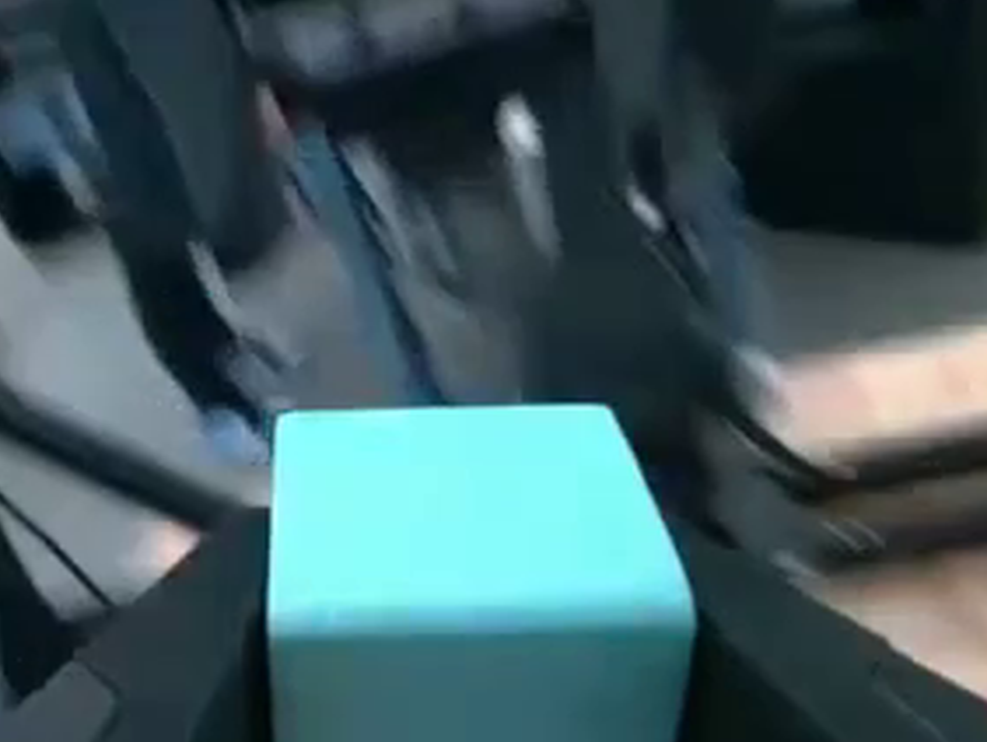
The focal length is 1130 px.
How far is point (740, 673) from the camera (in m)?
0.074
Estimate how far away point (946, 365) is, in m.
0.626
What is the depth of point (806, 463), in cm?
56.6
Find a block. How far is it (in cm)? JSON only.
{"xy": [481, 610], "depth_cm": 8.0}
